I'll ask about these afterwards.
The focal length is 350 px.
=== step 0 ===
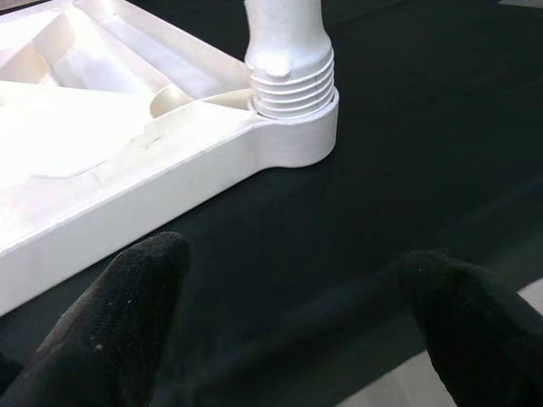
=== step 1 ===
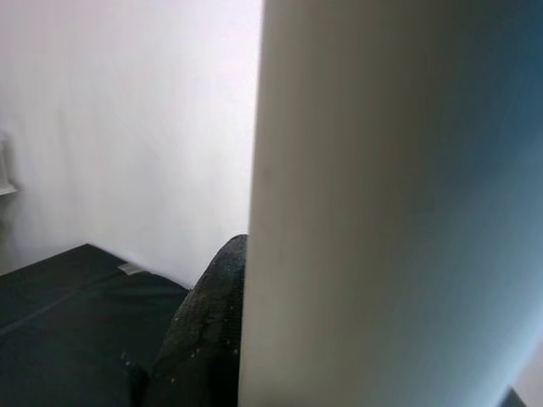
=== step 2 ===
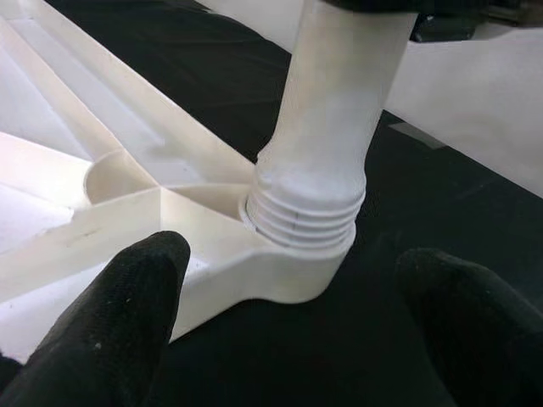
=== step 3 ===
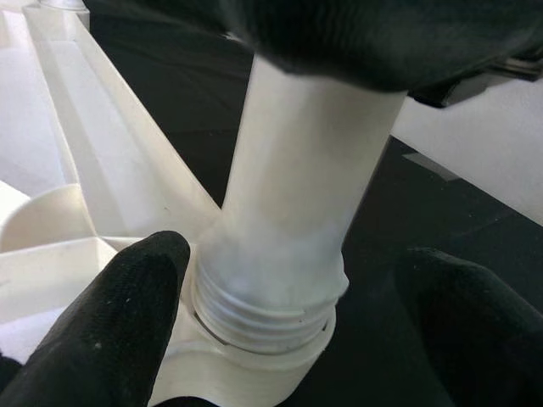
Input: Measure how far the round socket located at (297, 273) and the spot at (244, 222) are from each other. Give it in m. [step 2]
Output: Looks like 0.039 metres.
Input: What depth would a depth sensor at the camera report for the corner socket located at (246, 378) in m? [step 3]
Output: About 0.119 metres from the camera.
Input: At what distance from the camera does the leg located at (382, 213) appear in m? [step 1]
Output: It's 0.052 metres away.
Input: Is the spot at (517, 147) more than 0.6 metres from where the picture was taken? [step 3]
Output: No.
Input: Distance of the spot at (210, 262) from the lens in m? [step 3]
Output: Roughly 0.108 metres from the viewpoint.
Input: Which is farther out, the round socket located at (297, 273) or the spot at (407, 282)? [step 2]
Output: That would be the round socket located at (297, 273).
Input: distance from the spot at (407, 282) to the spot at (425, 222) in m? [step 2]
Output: It comes to 0.226 metres.
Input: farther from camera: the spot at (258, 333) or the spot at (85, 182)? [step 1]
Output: The farther one is the spot at (85, 182).
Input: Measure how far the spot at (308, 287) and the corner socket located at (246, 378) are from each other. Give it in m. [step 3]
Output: Somewhere around 0.042 metres.
